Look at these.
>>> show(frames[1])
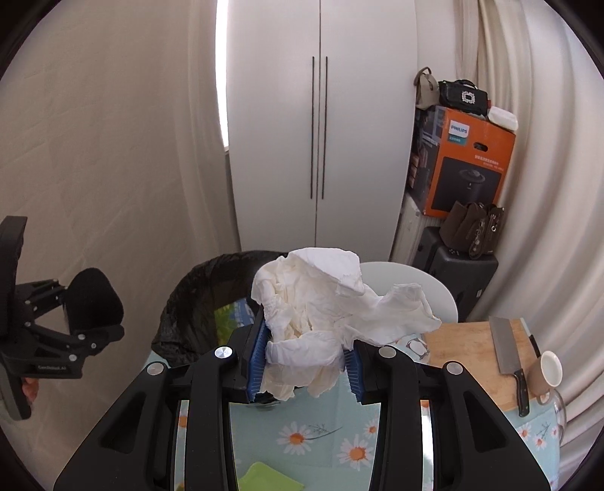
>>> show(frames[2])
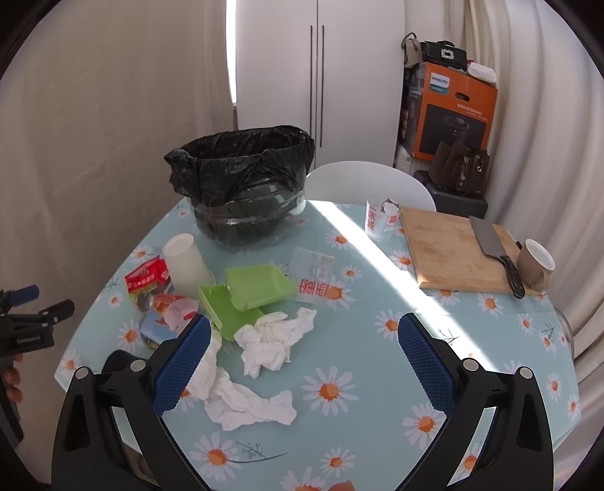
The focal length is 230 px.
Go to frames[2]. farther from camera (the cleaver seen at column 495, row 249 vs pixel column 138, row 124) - pixel column 138, row 124
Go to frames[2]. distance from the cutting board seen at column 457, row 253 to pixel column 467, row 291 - 9 cm
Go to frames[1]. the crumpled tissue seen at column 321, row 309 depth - 10 cm
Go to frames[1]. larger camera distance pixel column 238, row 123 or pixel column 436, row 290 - pixel column 238, row 123
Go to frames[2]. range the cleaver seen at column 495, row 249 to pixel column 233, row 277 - 55 cm
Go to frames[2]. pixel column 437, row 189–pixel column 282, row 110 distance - 97 cm
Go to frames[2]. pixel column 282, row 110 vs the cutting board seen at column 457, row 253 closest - the cutting board seen at column 457, row 253
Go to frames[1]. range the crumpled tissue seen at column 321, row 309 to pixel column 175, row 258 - 88 cm
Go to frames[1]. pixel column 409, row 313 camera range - 8 cm
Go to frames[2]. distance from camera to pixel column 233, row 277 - 32 cm
